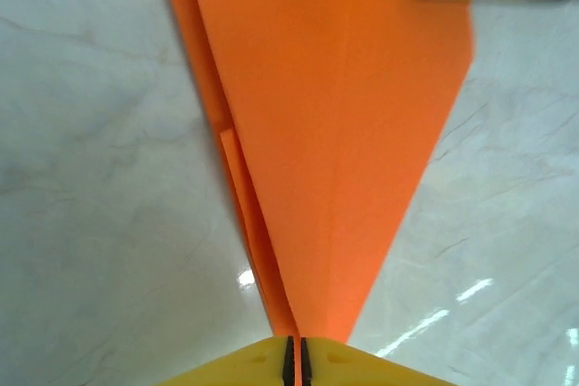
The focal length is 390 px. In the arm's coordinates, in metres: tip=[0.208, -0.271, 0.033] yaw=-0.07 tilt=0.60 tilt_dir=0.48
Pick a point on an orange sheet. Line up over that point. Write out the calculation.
Orange sheet: pixel (330, 83)
Where the gripper would land: (260, 324)
Gap right in the image ~ 0.021 m
Gap up in the image ~ 0.067 m
Image right, in the arm's axes = (cos(yaw), sin(yaw)) = (cos(-0.07), sin(-0.07)) = (0.998, -0.070)
Image up, in the arm's axes = (-sin(yaw), cos(yaw)) = (0.070, 0.998)
Move = gap right * image right + gap up * image up = 0.021 * (0.998, -0.070) + 0.067 * (0.070, 0.998) = (0.026, 0.065) m
Goal = tip + move = (0.208, -0.271) + (0.026, 0.065) = (0.234, -0.206) m
Distance to move = sqrt(0.026**2 + 0.065**2) = 0.070 m
Lined up before moving (within 0.02 m)? 0.070 >= 0.02, so no
